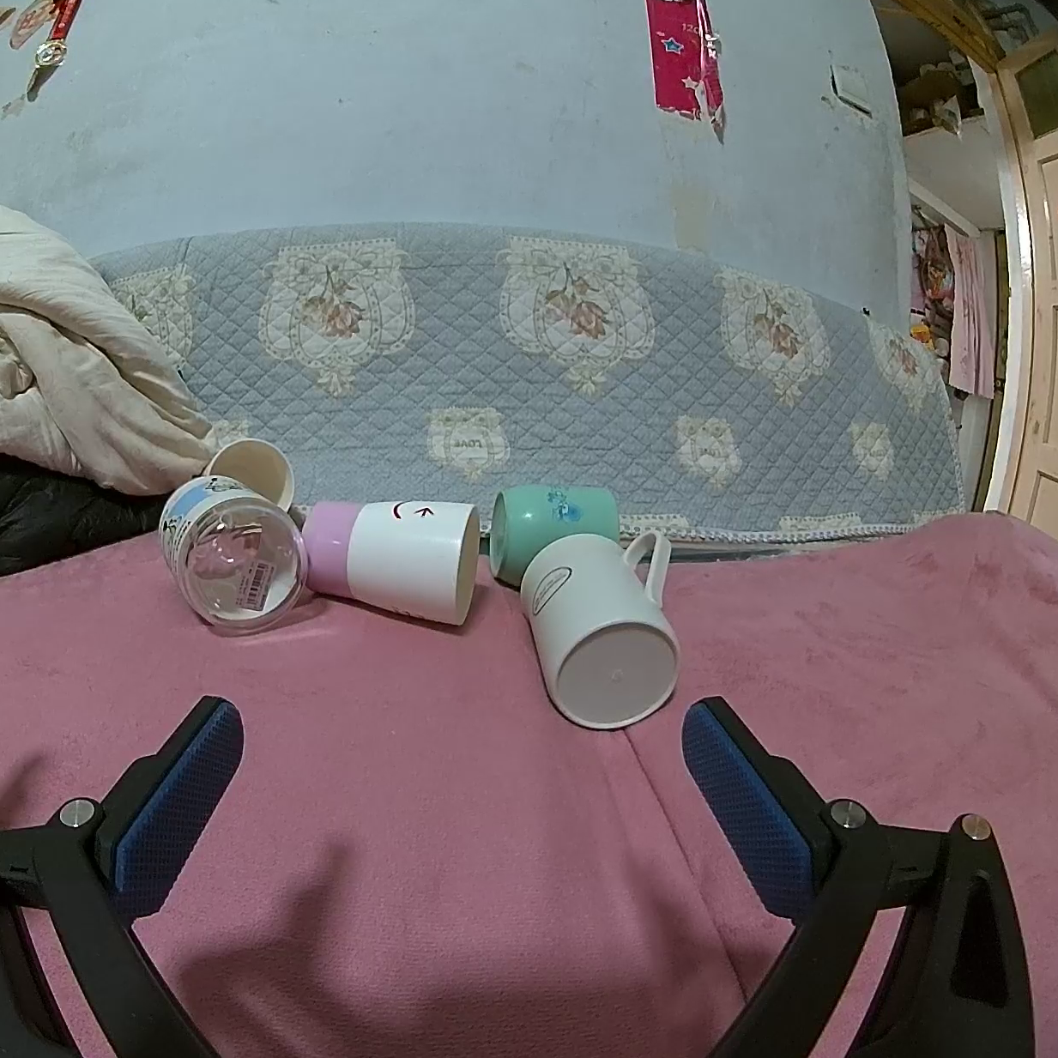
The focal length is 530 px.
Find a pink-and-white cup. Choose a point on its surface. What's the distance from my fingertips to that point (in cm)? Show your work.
Where the fingertips would meet: at (469, 692), depth ≈ 12.9 cm
Pink-and-white cup: at (397, 561), depth ≈ 31.0 cm
Forward = object depth - fingertip depth = 31.0 - 12.9 = 18.1 cm
Right of the fingertips ≈ -4.1 cm
Down from the fingertips ≈ -2.8 cm
Total distance = sqrt(forward^2 + right^2 + down^2) = sqrt(18.1^2 + (-4.1)^2 + (-2.8)^2) = 18.8 cm
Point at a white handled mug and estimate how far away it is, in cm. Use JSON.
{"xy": [603, 634], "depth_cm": 25.4}
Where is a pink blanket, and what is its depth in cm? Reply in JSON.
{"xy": [432, 827], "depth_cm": 18.0}
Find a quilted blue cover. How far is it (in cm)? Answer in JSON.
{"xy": [552, 355], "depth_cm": 57.8}
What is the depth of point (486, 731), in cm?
24.3
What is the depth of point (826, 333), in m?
0.584
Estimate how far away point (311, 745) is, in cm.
21.2
